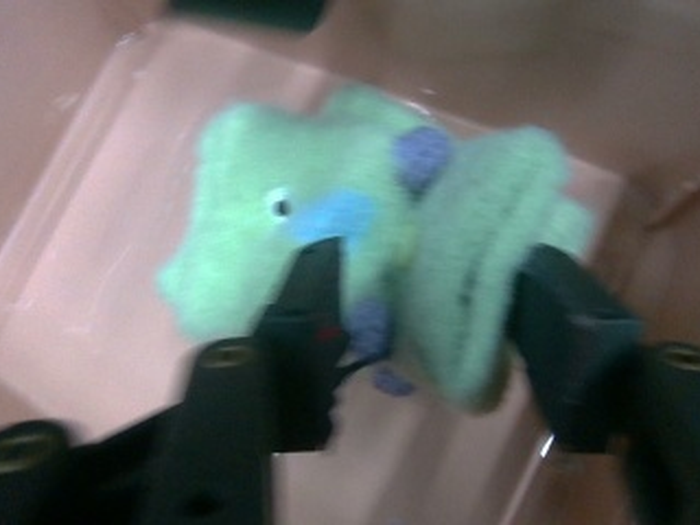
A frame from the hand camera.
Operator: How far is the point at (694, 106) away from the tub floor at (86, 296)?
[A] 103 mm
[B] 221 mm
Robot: B
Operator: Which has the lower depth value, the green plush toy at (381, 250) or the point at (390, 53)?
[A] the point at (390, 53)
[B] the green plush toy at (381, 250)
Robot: B
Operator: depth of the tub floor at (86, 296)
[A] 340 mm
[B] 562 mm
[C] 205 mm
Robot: C
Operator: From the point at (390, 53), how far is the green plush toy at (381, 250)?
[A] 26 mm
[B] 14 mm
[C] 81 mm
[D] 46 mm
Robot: C
